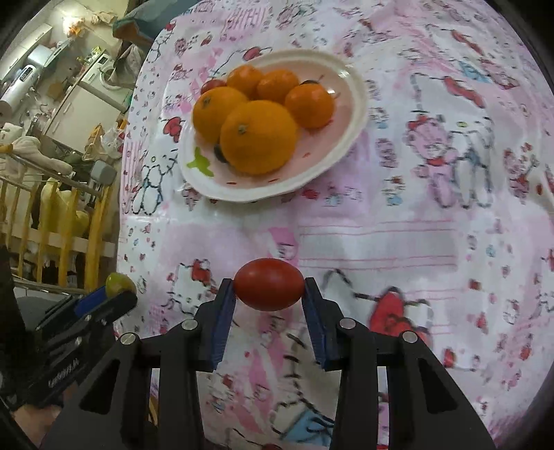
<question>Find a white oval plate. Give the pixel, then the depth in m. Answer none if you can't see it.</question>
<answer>x=356, y=103, 0.141 meters</answer>
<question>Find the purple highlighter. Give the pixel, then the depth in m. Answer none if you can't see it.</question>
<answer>none</answer>
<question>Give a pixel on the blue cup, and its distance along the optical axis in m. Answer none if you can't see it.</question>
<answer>none</answer>
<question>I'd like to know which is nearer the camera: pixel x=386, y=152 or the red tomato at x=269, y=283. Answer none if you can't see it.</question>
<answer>red tomato at x=269, y=283</answer>
